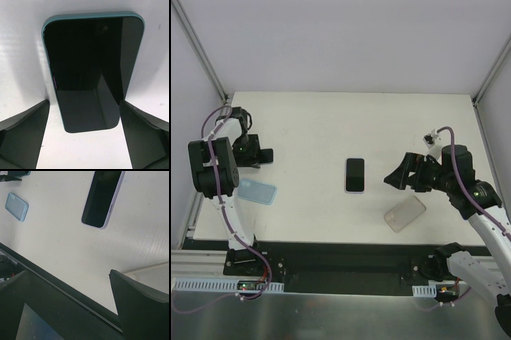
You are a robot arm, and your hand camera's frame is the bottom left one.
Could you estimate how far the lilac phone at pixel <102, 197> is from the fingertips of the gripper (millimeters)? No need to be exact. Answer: 257 millimetres
